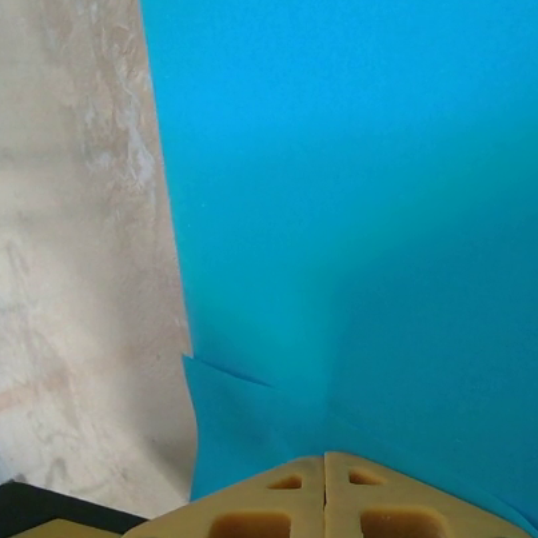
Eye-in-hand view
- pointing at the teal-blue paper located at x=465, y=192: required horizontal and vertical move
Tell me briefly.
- Approximately 1.5 cm right and 5.5 cm up.
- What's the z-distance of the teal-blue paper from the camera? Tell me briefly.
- 5.9 cm from the camera.
